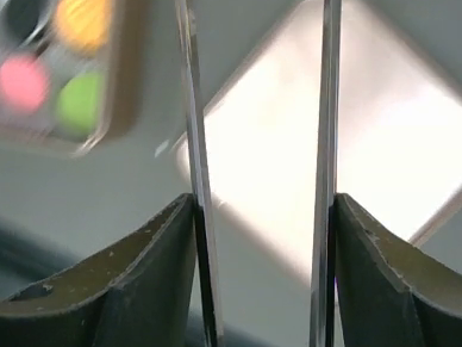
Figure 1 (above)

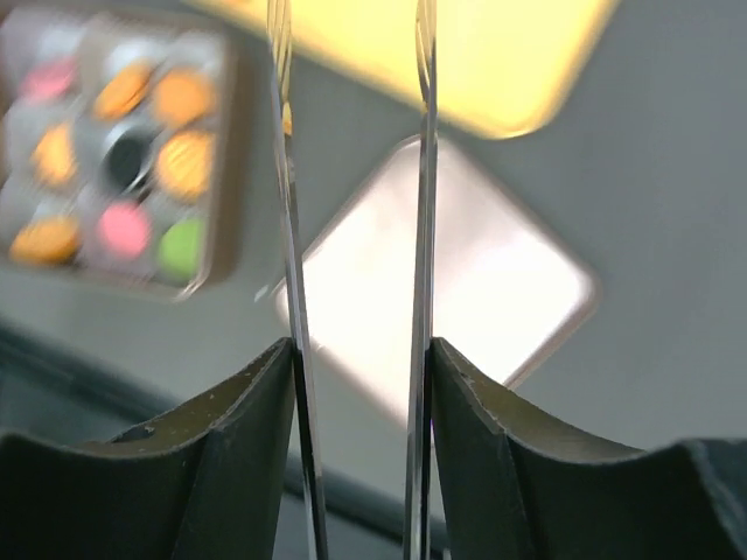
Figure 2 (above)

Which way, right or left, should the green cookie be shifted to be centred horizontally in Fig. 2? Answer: right
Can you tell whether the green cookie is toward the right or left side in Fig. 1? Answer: left
